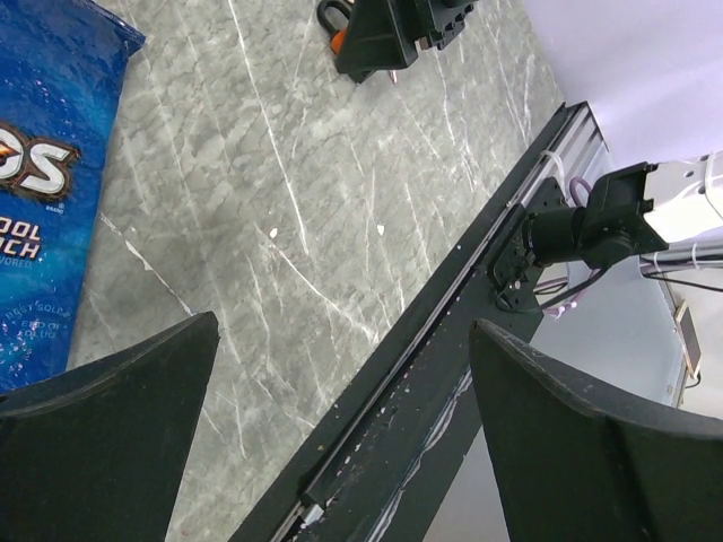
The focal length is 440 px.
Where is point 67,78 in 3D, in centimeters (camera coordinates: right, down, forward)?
(-15.4, -10.3, 22.9)

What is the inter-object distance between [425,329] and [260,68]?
269 mm

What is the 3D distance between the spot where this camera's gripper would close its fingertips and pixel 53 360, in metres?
0.17

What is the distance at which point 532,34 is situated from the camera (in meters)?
0.60

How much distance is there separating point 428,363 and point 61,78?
347mm

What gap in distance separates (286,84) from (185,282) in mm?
177

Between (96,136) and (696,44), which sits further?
(696,44)

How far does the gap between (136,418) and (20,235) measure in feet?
0.56

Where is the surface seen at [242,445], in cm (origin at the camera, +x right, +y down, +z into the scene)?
(-8.1, 11.9, 30.4)

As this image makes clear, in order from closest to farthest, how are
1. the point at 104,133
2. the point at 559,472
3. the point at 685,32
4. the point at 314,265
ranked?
1. the point at 559,472
2. the point at 104,133
3. the point at 314,265
4. the point at 685,32

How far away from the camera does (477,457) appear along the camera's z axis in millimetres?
447

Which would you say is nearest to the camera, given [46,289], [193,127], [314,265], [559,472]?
[559,472]

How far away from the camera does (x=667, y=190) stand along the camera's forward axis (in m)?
0.39

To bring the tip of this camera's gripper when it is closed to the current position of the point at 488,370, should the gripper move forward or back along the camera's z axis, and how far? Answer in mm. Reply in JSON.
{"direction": "back", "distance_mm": 25}

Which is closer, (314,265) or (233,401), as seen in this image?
(233,401)

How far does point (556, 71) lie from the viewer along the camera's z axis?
65.3cm

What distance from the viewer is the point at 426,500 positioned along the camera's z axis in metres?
0.40

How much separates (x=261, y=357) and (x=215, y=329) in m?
0.18

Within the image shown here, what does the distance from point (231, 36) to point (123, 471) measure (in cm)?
32.2

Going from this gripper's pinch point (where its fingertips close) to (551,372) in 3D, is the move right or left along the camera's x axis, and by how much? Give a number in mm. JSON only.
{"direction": "right", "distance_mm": 47}

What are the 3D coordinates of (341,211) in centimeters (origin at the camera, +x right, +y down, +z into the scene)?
(-1.5, -5.2, 37.4)

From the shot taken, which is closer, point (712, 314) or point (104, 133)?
point (104, 133)

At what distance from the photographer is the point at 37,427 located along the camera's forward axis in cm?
6.7

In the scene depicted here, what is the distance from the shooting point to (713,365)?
94.6 centimetres

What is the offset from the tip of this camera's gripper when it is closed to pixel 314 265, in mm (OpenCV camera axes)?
(-30, -24, 203)

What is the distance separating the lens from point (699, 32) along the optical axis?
0.55 metres

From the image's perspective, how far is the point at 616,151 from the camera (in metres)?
0.71
